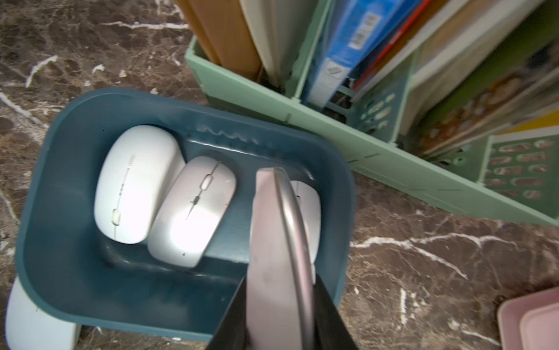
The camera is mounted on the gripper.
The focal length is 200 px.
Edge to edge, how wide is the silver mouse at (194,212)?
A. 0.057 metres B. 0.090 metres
A.
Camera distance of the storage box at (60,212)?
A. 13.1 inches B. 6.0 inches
B.
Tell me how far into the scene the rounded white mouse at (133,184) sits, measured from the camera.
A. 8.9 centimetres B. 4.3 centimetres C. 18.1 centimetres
C.
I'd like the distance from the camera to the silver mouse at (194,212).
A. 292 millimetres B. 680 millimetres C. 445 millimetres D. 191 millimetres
D.
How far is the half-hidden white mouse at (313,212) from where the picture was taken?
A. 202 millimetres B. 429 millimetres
A.
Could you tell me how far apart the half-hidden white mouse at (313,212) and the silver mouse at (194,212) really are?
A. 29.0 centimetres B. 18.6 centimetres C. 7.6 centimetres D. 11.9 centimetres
D.
